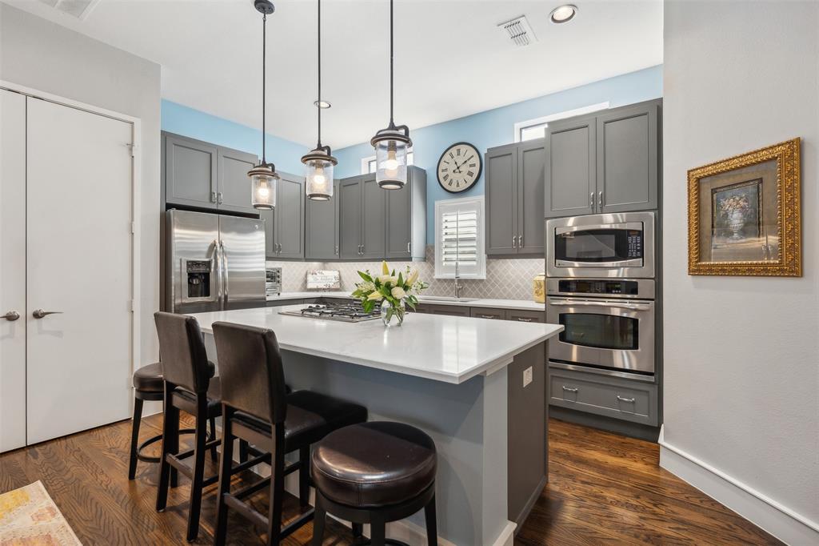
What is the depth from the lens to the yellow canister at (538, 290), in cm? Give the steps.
Edges: (539, 275), (539, 303)
True size across the view ≈ 27.6 cm
Apparent size = 303 - 275 = 28 px
Focal length ≈ 390 px
Distance from the camera = focal length × true size / apparent size = 390 × 27.6 / 28 = 384.4 cm
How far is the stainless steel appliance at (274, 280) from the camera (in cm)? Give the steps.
Edges: (273, 267), (273, 296)
True size across the view ≈ 37.7 cm
Apparent size = 296 - 267 = 29 px
Distance from the camera = focal length × true size / apparent size = 390 × 37.7 / 29 = 507.0 cm
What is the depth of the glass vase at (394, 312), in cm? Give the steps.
Edges: (385, 299), (385, 327)
True size across the view ≈ 15.6 cm
Apparent size = 327 - 299 = 28 px
Distance from the camera = focal length × true size / apparent size = 390 × 15.6 / 28 = 217.3 cm
